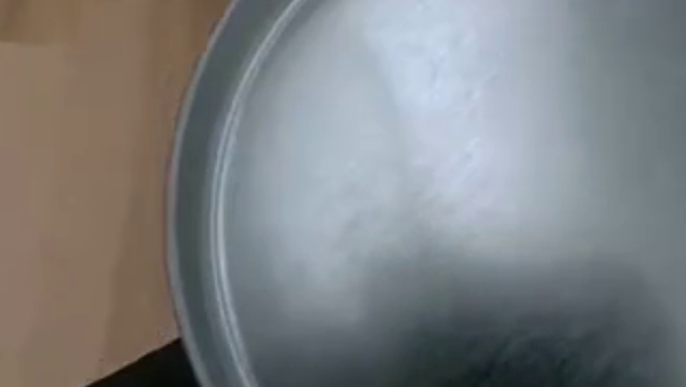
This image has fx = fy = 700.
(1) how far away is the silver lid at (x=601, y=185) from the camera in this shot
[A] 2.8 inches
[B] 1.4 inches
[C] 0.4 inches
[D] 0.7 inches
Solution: [A]
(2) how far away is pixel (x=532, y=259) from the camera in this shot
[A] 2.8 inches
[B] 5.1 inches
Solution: [A]
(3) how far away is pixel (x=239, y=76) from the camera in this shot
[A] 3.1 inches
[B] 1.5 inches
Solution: [A]
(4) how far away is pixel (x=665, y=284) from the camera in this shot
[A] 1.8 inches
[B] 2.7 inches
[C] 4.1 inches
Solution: [B]
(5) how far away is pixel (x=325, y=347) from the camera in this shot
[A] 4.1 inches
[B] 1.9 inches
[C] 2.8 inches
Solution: [C]
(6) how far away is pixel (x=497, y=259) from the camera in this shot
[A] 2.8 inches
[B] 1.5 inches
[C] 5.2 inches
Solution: [A]
